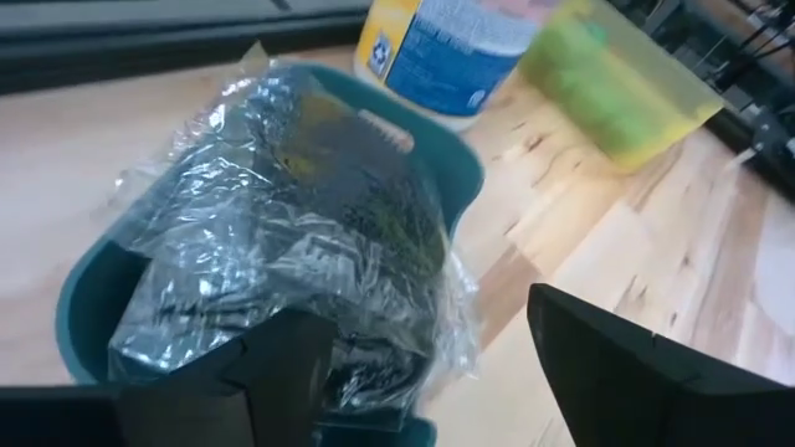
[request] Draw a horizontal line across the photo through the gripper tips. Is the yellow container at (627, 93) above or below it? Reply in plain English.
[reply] In the photo, the yellow container at (627, 93) is above the gripper tips.
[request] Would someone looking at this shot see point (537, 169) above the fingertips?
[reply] Yes.
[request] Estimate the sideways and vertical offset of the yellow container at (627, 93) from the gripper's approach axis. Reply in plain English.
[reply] Move the gripper 18.9 centimeters to the right and 4.6 centimeters up.
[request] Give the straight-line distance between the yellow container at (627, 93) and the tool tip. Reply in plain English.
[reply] Close to 33.5 centimeters.
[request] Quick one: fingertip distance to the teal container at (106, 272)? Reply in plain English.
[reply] 8.7 centimeters.
